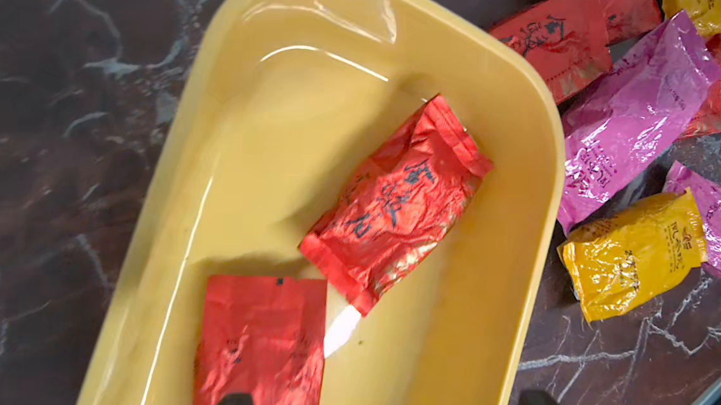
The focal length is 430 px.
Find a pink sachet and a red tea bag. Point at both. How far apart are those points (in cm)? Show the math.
Pink sachet: pixel (634, 111), depth ≈ 25.6 cm
Red tea bag: pixel (260, 357), depth ≈ 18.9 cm
Offset in the image plane ≈ 23.2 cm
Depth offset = 25.6 − 18.9 = 6.7 cm
Straight-line distance = √(offset in the image plane² + depth offset²) = √(23.2² + 6.7²) = 24.1 cm
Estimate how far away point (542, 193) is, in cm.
20.6
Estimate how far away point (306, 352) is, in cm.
19.4
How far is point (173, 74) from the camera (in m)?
0.20
